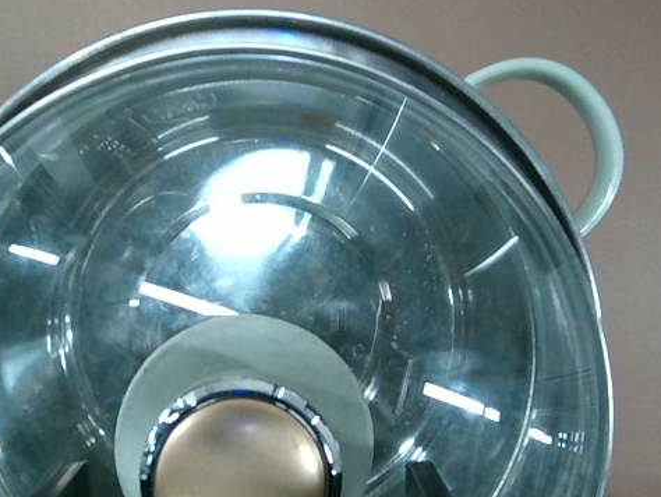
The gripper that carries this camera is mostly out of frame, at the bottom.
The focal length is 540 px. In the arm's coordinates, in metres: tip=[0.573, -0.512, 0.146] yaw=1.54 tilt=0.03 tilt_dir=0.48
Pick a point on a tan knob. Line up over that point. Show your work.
Tan knob: pixel (237, 480)
Going straight down, the gripper lands at: (249, 473)
Gap right in the image ≈ -0.001 m
Gap up in the image ≈ 0.019 m
Image right, in the arm's axes = (cos(yaw), sin(yaw)) = (cos(1.54), sin(1.54)) = (0.031, 1.000)
Image up, in the arm's axes = (-sin(yaw), cos(yaw)) = (-1.000, 0.031)
Move = gap right × image right + gap up × image up = -0.001 × (0.031, 1.000) + 0.019 × (-1.000, 0.031) = (-0.019, 0.000) m
Target = tip + move = (0.573, -0.512) + (-0.019, 0.000) = (0.554, -0.512) m
Length of the move = √((-0.019)² + 0.000²) = 0.019 m
Lined up before the move (within 0.02 m)? 0.019 < 0.02, so yes
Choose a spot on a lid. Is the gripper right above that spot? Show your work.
Lid: pixel (251, 205)
Going straight down, the gripper lands at: (249, 473)
Gap right in the image ≈ 0.003 m
Gap up in the image ≈ 0.081 m
Image right, in the arm's axes = (cos(yaw), sin(yaw)) = (cos(1.54), sin(1.54)) = (0.031, 1.000)
Image up, in the arm's axes = (-sin(yaw), cos(yaw)) = (-1.000, 0.031)
Move = gap right × image right + gap up × image up = 0.003 × (0.031, 1.000) + 0.081 × (-1.000, 0.031) = (-0.081, 0.006) m
Target = tip + move = (0.573, -0.512) + (-0.081, 0.006) = (0.492, -0.506) m
Length of the move = √((-0.081)² + 0.006²) = 0.081 m
Lined up (within 0.02 m)? 0.081 ≥ 0.02, so no
